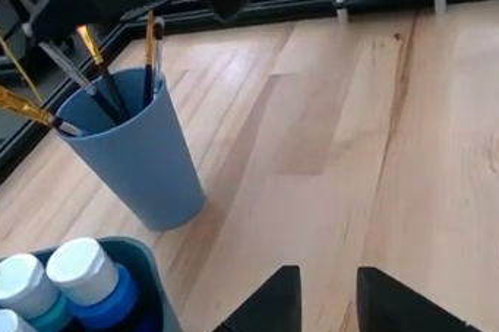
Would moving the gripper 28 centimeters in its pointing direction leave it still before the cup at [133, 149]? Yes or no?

No.

